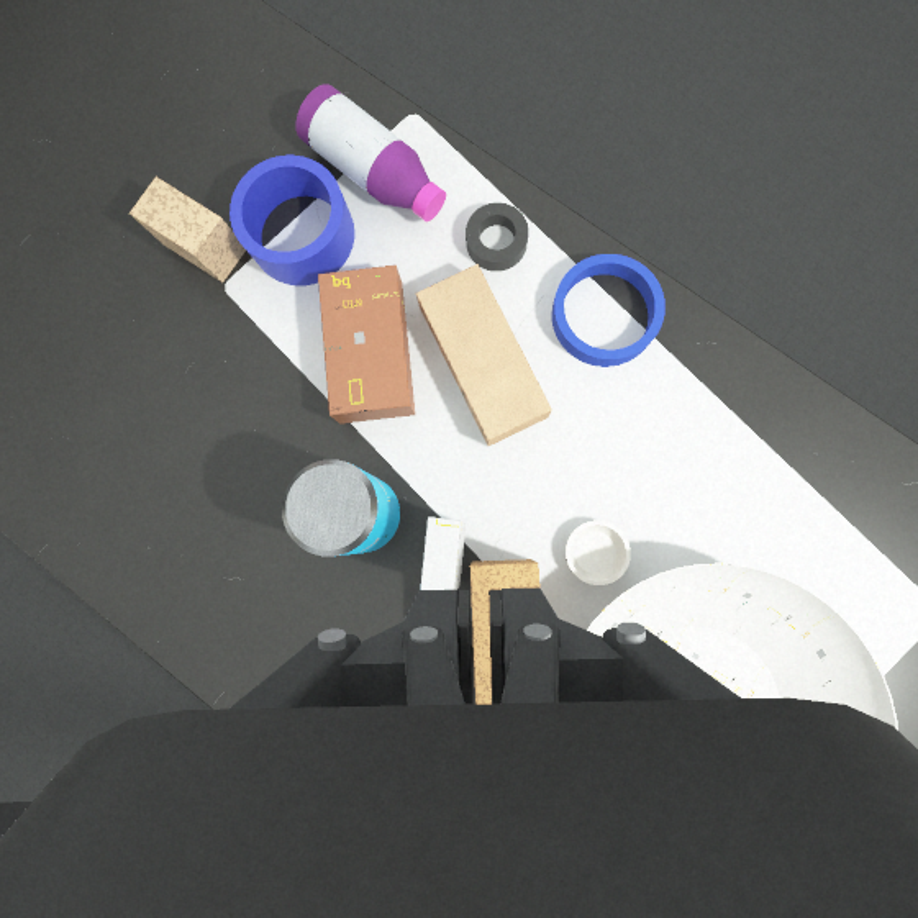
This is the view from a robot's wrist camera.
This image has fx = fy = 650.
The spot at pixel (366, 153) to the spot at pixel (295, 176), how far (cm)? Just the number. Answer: 6.8
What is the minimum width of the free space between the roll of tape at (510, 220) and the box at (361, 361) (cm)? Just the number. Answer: 6.5
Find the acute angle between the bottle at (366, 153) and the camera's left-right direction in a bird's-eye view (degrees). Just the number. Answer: 40
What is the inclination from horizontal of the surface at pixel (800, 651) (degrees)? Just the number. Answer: 44
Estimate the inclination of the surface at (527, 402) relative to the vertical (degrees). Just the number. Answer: 90
